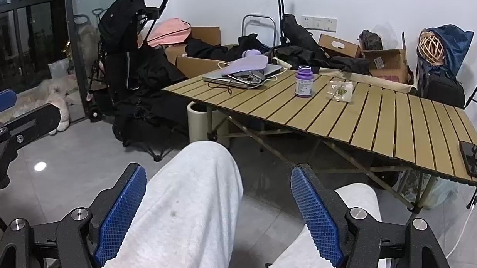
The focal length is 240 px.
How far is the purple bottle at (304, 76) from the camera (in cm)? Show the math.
Actual span ≈ 10.5 cm
Edges: (304, 65), (304, 97)
Span in pixels = 97 - 65 = 32 px
Depth = focal length × actual span / span in pixels = 240 × 10.5 / 32 = 78.8 cm
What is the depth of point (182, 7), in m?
2.109
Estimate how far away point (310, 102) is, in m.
0.713
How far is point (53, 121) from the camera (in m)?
0.131
